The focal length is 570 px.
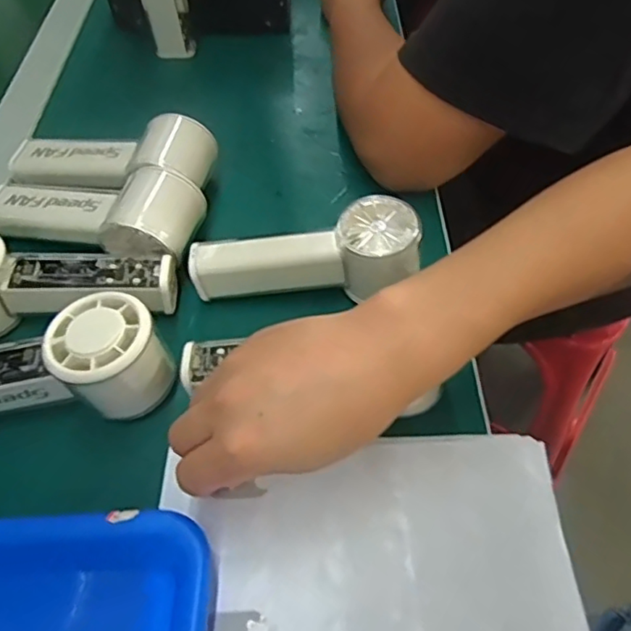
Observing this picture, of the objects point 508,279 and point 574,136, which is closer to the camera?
point 508,279

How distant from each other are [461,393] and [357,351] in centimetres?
12.9

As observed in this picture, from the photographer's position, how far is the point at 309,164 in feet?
1.636

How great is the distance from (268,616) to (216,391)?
0.117 meters

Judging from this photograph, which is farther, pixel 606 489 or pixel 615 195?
pixel 606 489

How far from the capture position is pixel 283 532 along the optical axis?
314mm

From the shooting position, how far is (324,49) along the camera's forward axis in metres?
0.593

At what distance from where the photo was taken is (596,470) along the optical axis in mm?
1163

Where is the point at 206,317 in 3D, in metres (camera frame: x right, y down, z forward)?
(-0.073, 0.001, 0.398)

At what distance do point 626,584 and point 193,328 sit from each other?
41.87 inches

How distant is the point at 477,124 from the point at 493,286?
6.33 inches

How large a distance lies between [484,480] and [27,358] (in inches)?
10.44

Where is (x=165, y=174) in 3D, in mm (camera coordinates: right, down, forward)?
(-103, -97, 399)

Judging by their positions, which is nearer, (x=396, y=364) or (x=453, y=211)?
(x=396, y=364)

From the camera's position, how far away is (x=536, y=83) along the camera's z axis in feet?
1.201

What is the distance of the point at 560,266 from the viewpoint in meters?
0.287

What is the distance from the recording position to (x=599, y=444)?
3.859 feet

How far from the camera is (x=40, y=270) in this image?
0.378 metres

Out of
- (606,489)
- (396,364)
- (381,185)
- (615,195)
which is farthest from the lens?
(606,489)

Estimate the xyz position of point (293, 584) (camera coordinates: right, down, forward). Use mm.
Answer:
(-10, 135, 303)

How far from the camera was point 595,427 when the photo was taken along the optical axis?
3.902 ft

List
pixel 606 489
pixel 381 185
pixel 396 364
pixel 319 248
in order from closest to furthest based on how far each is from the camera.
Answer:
pixel 396 364, pixel 319 248, pixel 381 185, pixel 606 489

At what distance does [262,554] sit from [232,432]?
0.291ft
